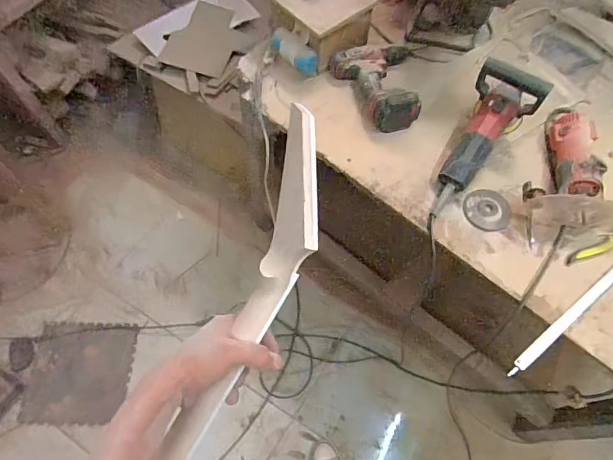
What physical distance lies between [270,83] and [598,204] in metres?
0.666

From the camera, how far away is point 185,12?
4.892 ft

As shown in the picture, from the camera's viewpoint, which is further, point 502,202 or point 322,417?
point 322,417

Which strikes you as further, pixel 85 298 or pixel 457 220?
pixel 85 298

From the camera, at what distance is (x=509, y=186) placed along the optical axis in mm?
826

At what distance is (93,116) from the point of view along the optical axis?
163.4cm

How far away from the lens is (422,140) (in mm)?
883

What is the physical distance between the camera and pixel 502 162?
839 millimetres

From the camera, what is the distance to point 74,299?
143.3cm

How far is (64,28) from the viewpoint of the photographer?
1474 mm

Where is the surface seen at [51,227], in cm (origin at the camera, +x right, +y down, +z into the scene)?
(-89.9, -0.8, 152.3)

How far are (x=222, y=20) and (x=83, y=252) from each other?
36.81 inches

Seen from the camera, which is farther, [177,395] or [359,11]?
[359,11]

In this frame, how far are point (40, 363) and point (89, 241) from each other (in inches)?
17.23

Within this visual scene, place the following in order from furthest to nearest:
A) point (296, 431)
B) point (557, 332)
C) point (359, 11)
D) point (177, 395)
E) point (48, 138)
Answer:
point (48, 138) > point (296, 431) > point (359, 11) > point (557, 332) > point (177, 395)

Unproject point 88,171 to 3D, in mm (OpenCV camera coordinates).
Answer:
(-816, -219, 1627)

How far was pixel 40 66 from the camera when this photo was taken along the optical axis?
1.446m

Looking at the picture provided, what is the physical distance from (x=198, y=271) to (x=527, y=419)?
113.8 centimetres

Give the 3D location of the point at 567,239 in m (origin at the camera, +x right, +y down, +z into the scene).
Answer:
(0.471, 0.018, 0.770)

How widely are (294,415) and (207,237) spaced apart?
679 mm

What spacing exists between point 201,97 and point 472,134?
897mm

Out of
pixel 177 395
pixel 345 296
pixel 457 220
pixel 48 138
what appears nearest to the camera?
pixel 177 395

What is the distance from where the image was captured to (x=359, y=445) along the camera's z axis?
1288mm
